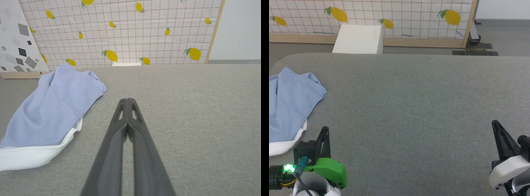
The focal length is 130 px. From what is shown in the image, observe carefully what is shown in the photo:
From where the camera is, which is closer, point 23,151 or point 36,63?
point 23,151

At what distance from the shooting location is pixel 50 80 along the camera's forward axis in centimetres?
29.7

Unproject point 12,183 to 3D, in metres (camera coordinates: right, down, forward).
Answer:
(-0.194, 0.141, 0.200)

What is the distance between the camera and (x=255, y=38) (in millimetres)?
1001

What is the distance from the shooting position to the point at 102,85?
0.35m

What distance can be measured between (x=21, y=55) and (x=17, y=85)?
0.30 m

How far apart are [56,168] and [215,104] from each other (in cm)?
33.8

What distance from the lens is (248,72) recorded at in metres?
0.41

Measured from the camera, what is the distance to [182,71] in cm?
42.8

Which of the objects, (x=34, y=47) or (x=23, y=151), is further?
(x=34, y=47)

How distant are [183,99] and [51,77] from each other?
12.50 inches

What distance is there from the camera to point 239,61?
112.9cm

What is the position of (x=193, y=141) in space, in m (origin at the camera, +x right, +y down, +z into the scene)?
(0.108, 0.074, 0.237)

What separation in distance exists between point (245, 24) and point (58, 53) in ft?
4.62

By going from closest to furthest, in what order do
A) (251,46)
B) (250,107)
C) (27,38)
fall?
1. (250,107)
2. (27,38)
3. (251,46)

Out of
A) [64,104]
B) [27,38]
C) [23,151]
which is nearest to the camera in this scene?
[23,151]

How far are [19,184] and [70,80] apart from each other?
0.22 meters

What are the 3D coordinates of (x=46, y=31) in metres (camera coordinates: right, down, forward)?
(-0.589, -0.474, 0.872)

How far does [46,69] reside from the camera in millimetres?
1077

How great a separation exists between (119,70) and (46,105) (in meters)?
0.28

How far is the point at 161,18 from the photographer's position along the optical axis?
797 mm

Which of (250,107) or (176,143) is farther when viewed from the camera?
(250,107)

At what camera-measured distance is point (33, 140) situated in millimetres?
210
